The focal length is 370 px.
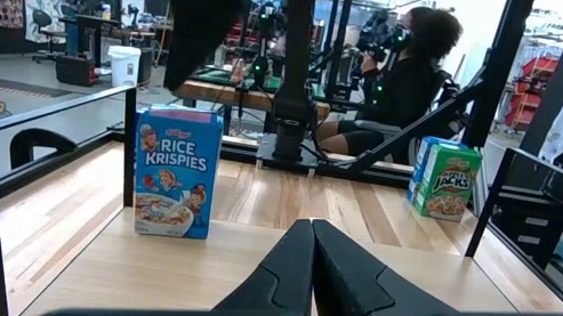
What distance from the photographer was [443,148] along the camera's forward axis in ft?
2.022

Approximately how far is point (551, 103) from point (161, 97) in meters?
4.360

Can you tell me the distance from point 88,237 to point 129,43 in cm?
501.3

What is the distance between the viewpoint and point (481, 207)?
0.662 metres

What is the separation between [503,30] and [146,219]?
2.241ft

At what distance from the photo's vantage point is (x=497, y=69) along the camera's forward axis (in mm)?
689

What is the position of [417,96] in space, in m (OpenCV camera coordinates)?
(0.661, -0.299, 1.809)

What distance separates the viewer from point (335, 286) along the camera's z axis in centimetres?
7.6

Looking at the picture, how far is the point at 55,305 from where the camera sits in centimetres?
26.0

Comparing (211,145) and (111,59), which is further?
(111,59)

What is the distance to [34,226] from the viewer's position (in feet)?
1.408

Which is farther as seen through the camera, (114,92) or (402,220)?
(402,220)

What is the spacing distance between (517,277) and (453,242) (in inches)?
3.82

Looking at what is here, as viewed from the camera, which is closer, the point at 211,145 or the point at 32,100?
the point at 211,145

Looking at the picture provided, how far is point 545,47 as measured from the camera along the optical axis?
156.38 inches

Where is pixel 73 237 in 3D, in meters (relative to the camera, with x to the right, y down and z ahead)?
(-0.239, 0.092, 0.420)

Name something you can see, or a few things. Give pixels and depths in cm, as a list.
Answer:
- table (359, 229): 55.6 cm

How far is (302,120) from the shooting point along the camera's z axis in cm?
73.6
